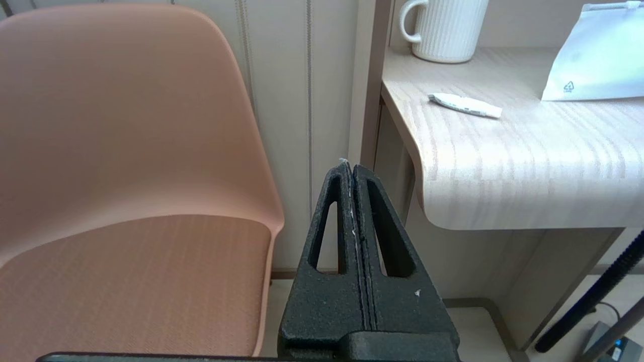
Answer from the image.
(1) Can you estimate how far the spot at (453, 123) is from the tube seen at (464, 105)?
Options: 32 mm | 52 mm | 83 mm
Solution: 32 mm
(2) Which of these two is further from the camera: the spot at (150, 312), the tube seen at (464, 105)?
Options: the spot at (150, 312) | the tube seen at (464, 105)
Solution: the spot at (150, 312)
(3) Is the distance from the camera to the spot at (292, 233) smaller than the distance from the camera to the spot at (210, 112)?
Options: Yes | No
Solution: No
(4) Camera-to-spot at (575, 166) range?
Options: 534 mm | 284 mm | 1005 mm
Solution: 284 mm
(5) distance camera the spot at (453, 123)
Options: 161 mm | 1252 mm | 632 mm | 319 mm
Solution: 319 mm
(6) Could you estimate how far the spot at (66, 279) is from the camera?
Options: 162 mm | 522 mm | 291 mm
Solution: 522 mm
(7) Could you estimate how far the spot at (566, 173) is from the camera?
Options: 143 mm | 283 mm | 561 mm | 72 mm
Solution: 283 mm
